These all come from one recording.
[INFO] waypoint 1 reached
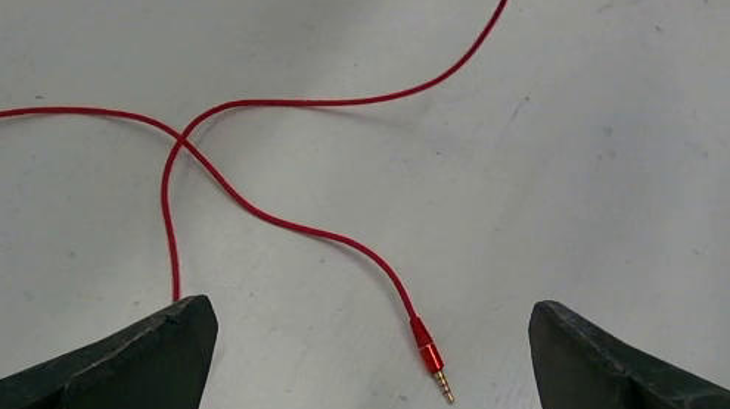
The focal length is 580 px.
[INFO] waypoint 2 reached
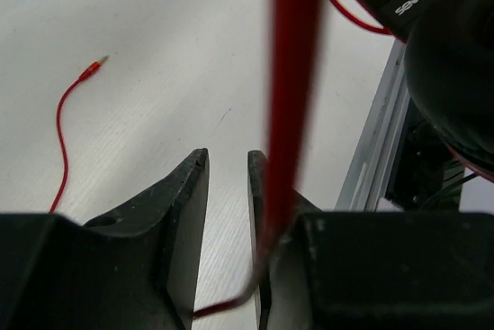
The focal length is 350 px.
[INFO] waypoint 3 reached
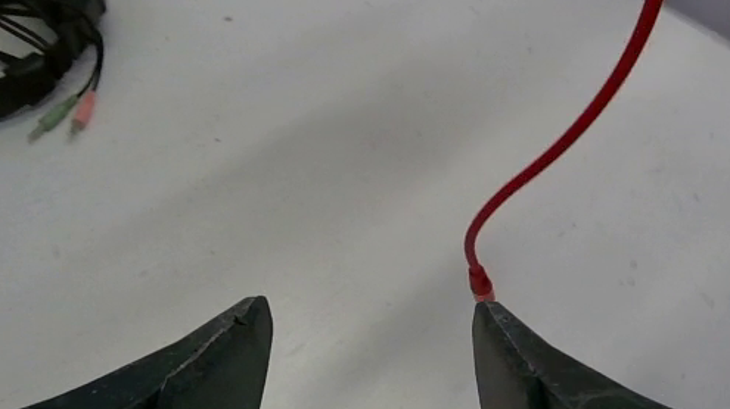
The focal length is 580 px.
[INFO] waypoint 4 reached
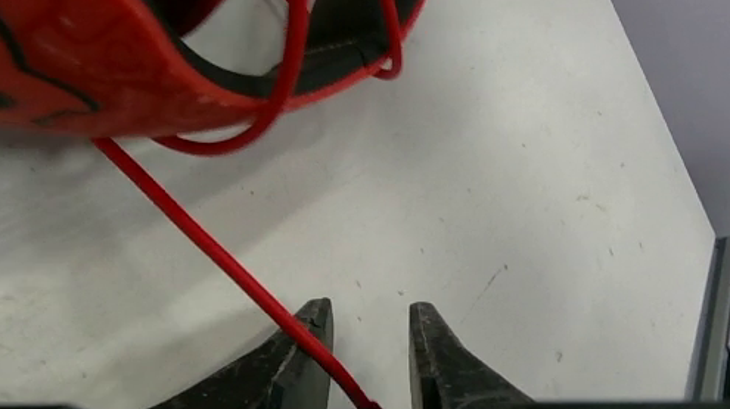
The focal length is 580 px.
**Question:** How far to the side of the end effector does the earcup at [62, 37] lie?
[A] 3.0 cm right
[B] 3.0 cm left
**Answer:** B

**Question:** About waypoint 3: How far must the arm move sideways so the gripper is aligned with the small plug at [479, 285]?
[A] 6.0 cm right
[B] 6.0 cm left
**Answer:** A

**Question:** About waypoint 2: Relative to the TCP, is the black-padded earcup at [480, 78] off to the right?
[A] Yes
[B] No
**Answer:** A

